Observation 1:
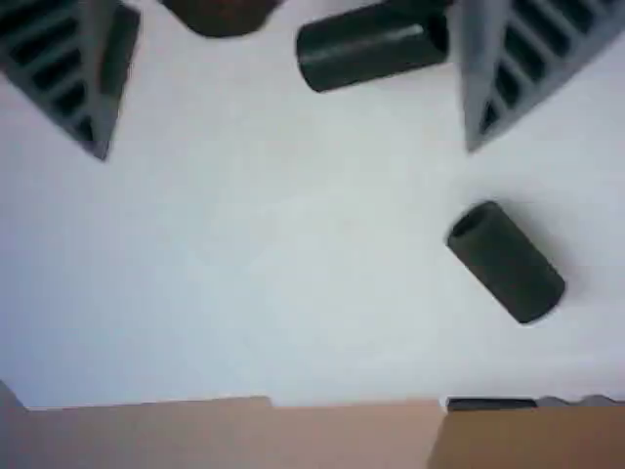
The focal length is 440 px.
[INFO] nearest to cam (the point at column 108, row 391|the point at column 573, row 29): point at column 573, row 29
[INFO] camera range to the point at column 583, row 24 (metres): 0.062
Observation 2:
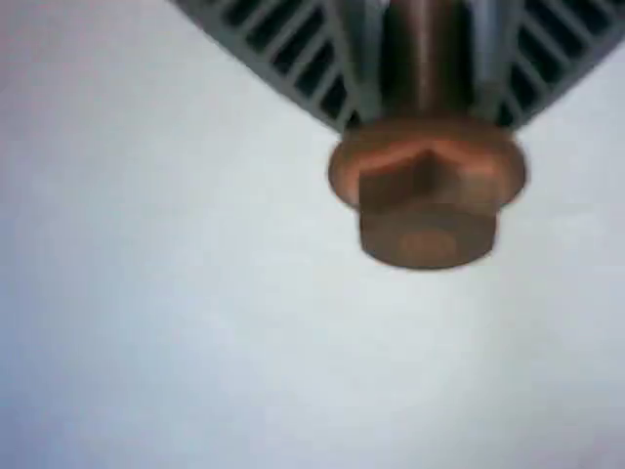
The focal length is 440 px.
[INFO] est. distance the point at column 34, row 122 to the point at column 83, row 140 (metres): 0.018
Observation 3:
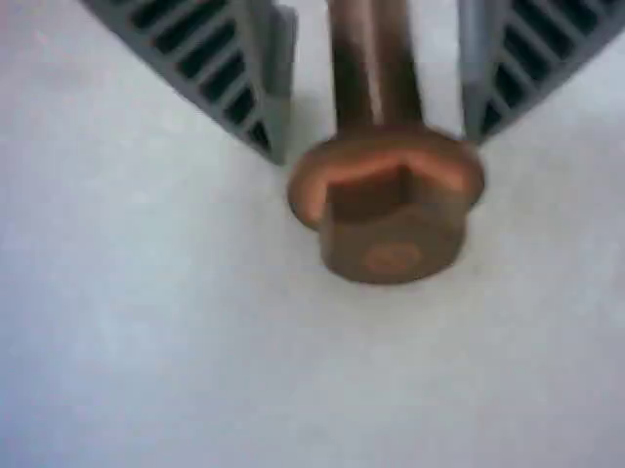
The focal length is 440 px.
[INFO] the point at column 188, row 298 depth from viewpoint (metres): 0.136
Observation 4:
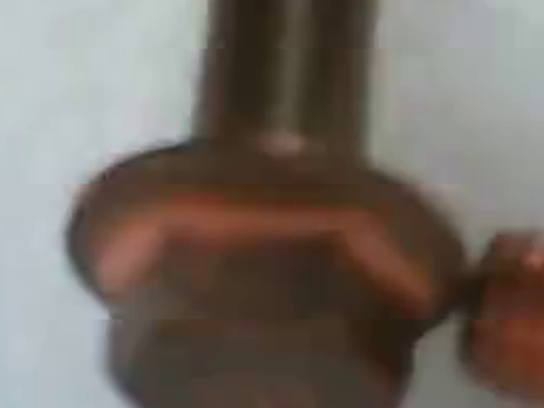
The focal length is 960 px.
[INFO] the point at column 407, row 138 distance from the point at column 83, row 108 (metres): 0.046
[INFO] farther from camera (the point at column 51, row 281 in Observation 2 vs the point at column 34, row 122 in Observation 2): point at column 51, row 281 in Observation 2
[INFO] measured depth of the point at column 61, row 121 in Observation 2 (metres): 0.164
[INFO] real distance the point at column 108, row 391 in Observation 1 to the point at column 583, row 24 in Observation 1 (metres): 0.212
